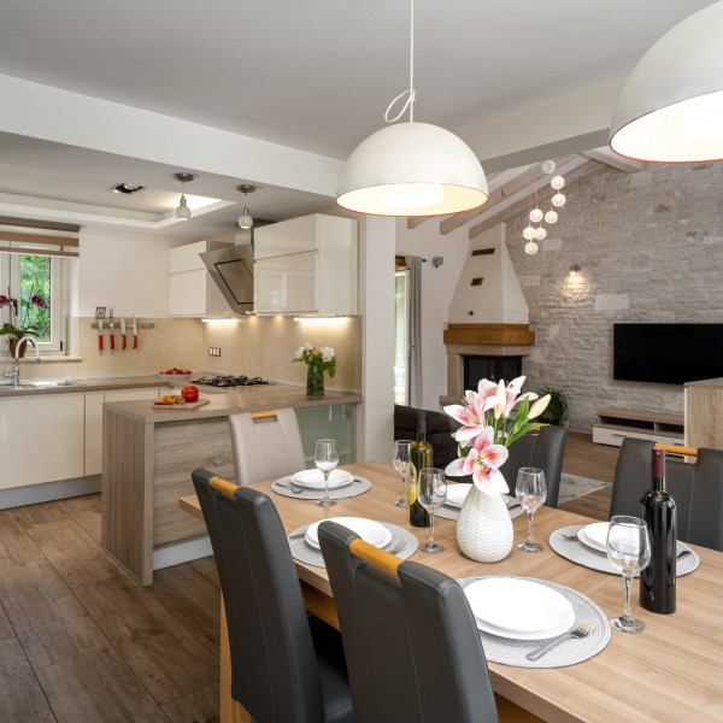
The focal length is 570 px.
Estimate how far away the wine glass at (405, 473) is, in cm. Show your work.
Edge pixels: (403, 440), (400, 507)
Actual size across the line of sight: about 21.3 cm
Size in pixels = sqrt((403 - 400)^2 + (507 - 440)^2) = 67 px
Depth = focal length * actual size / size in pixels = 570 * 21.3 / 67 = 181.2 cm
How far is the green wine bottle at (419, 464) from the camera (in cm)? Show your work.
Edge pixels: (423, 411), (420, 527)
Actual size across the line of sight: about 34.8 cm
Size in pixels = sqrt((423 - 420)^2 + (527 - 411)^2) = 116 px
Depth = focal length * actual size / size in pixels = 570 * 34.8 / 116 = 171.0 cm
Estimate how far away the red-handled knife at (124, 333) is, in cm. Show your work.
Edge pixels: (122, 316), (124, 350)
Actual size across the line of sight: about 31.3 cm
Size in pixels = sqrt((124 - 122)^2 + (350 - 316)^2) = 34 px
Depth = focal length * actual size / size in pixels = 570 * 31.3 / 34 = 524.7 cm
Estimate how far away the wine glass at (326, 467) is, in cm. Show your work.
Edge pixels: (326, 438), (326, 507)
Actual size across the line of sight: about 22.0 cm
Size in pixels = 507 - 438 = 69 px
Depth = focal length * actual size / size in pixels = 570 * 22.0 / 69 = 181.7 cm
